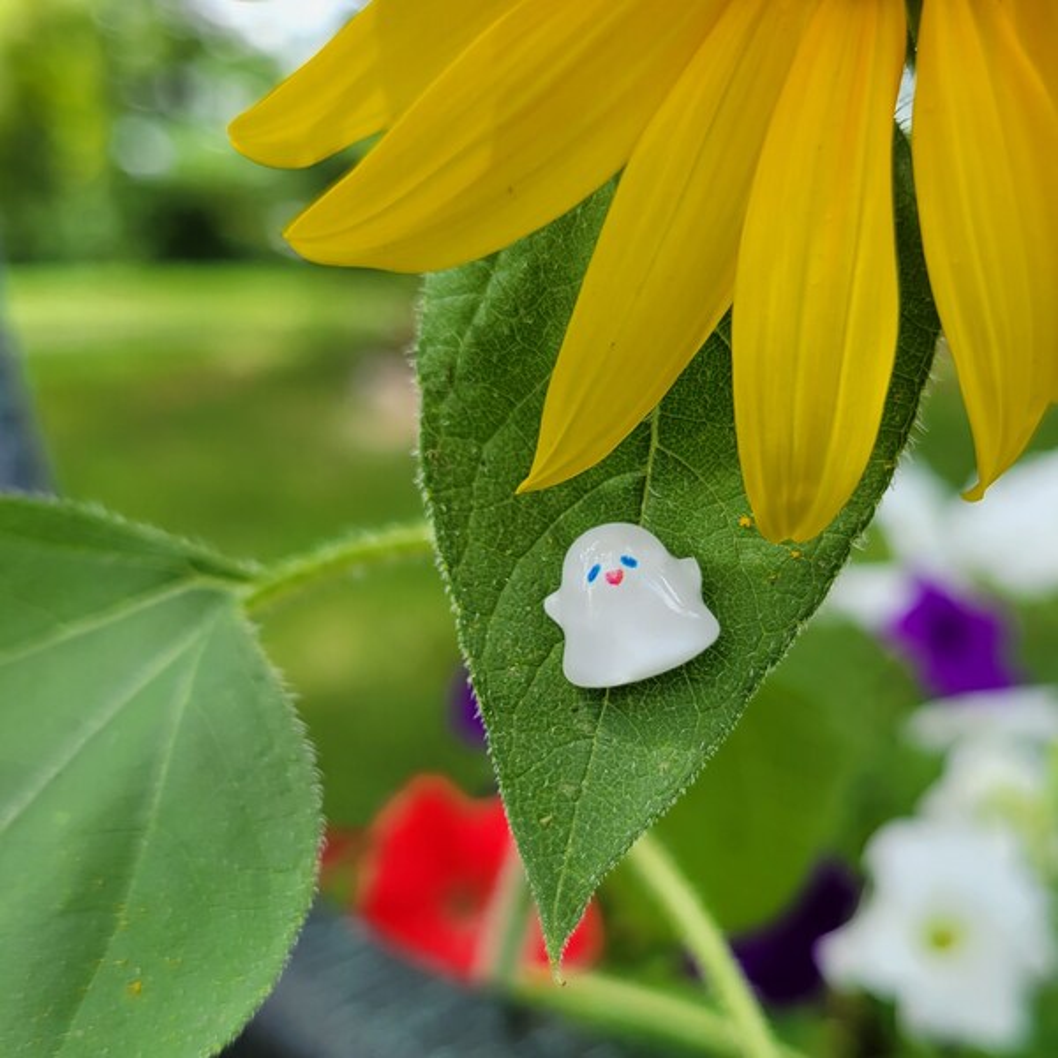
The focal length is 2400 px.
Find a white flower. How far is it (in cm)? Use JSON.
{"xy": [947, 933], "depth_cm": 49.2}
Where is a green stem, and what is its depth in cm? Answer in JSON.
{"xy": [337, 561], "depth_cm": 32.9}
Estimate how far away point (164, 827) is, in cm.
29.7
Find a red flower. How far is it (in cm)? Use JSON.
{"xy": [447, 880], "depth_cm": 53.7}
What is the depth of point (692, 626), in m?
0.266
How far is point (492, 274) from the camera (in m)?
0.276
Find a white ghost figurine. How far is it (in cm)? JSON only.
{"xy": [628, 609], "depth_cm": 26.6}
